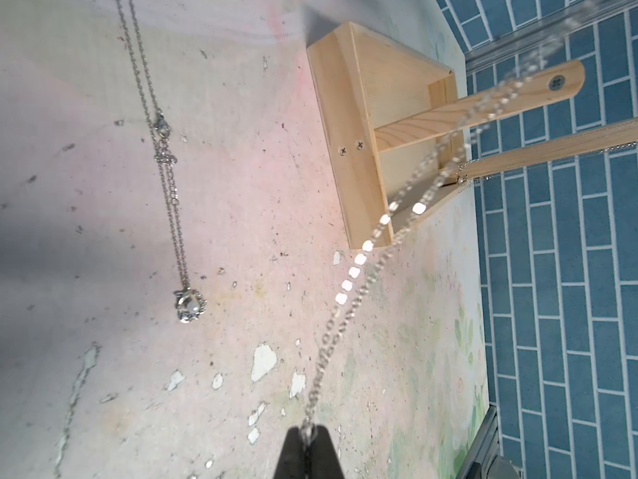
Query: How far into the scene is the spot at x=409, y=429, counting from the camera? (Unit: m) Just the number.
Result: 0.332
Query: does the spot at x=510, y=359 sit closer to the lens than the spot at x=149, y=320 does
Return a boolean.
Result: false
Query: depth from camera for the spot at x=161, y=151
(Unit: m) Just the number.
Result: 0.143
